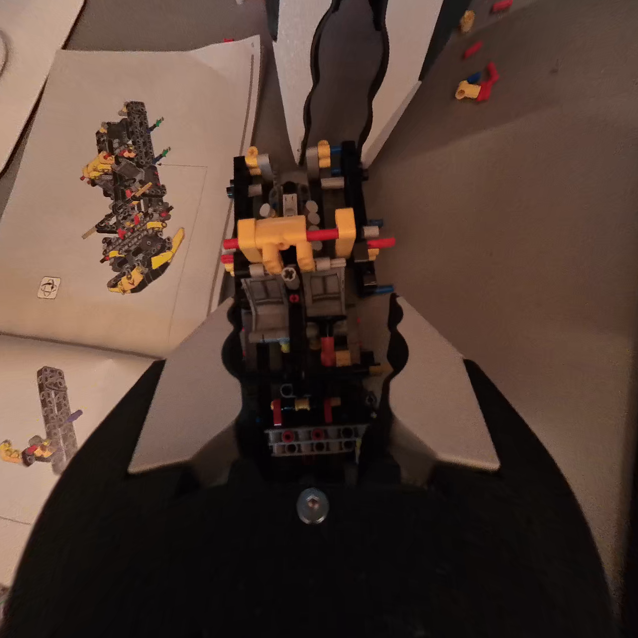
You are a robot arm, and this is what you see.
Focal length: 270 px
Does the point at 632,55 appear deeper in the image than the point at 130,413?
yes
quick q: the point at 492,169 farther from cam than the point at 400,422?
yes
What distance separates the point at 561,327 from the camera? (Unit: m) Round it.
roughly 0.17 meters
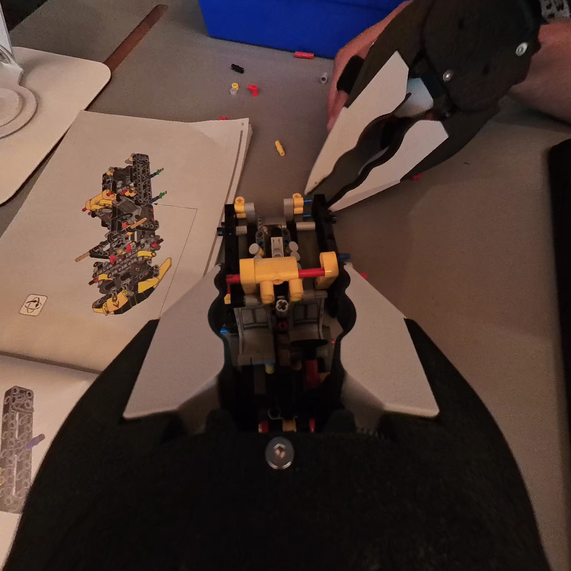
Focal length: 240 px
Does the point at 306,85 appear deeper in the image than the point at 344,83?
yes
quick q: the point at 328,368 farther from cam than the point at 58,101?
no
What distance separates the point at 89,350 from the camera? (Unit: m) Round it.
roughly 0.18 meters
